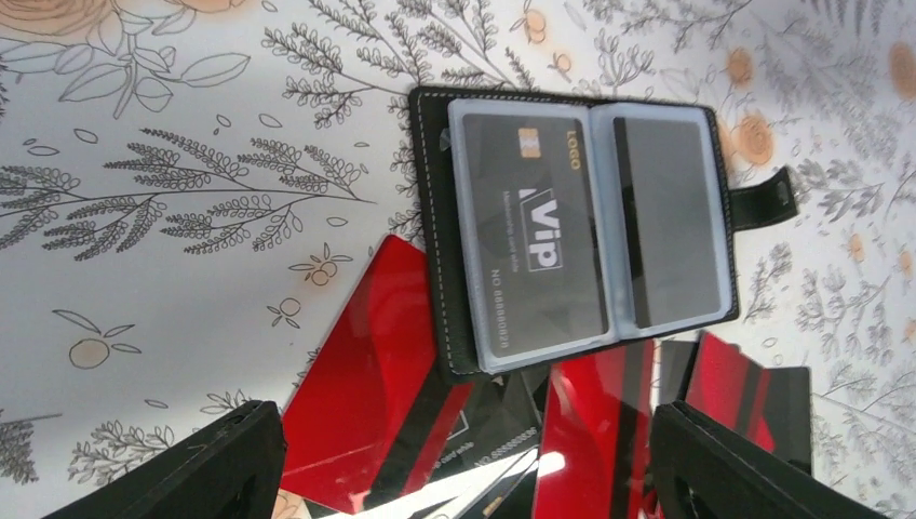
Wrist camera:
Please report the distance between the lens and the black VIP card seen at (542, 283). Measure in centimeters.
About 17.1 cm.
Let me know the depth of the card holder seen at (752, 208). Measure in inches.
Somewhere near 8.8 in.
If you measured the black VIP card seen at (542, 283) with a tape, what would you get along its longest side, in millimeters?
around 85 mm
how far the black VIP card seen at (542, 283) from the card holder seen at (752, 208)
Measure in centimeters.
Somewhere around 12.7 cm.
